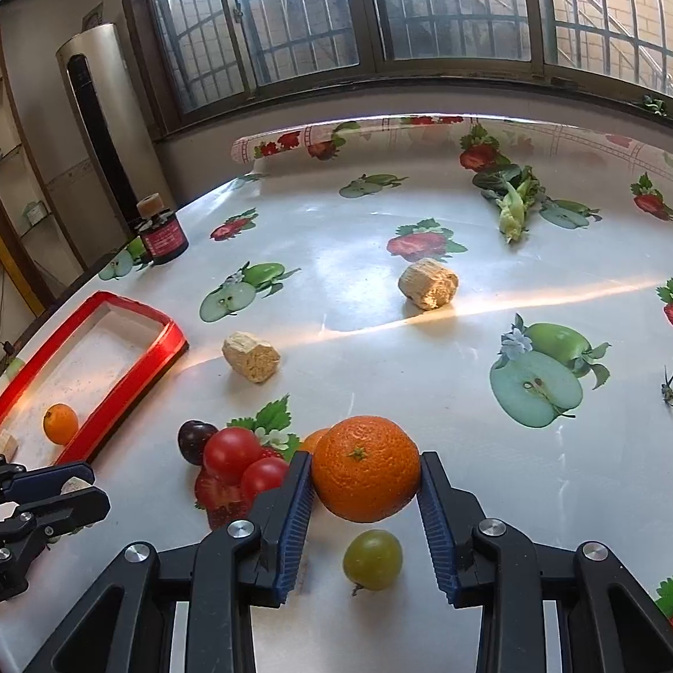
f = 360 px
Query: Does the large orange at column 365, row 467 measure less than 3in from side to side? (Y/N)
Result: Y.
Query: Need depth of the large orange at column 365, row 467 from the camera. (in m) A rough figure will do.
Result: Approx. 0.10m.
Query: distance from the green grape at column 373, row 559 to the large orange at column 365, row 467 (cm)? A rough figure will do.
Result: Approx. 6cm.
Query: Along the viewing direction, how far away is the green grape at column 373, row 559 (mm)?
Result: Approx. 132mm.
